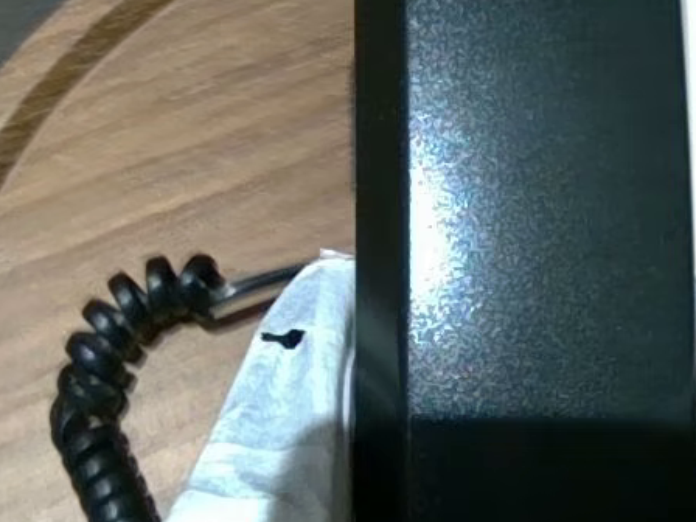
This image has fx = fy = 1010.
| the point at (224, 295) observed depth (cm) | 27 |
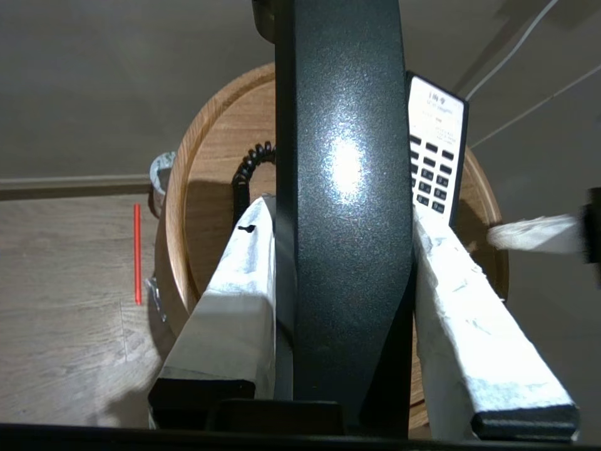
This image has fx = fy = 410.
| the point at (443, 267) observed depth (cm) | 9 |
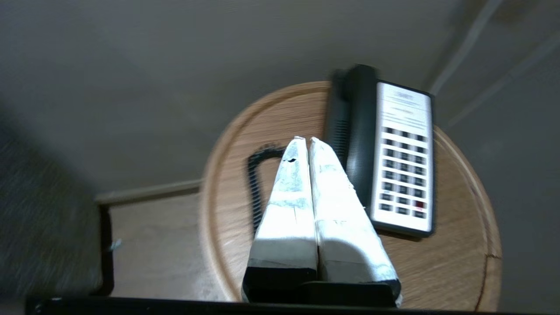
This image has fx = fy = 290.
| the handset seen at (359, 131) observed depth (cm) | 33 |
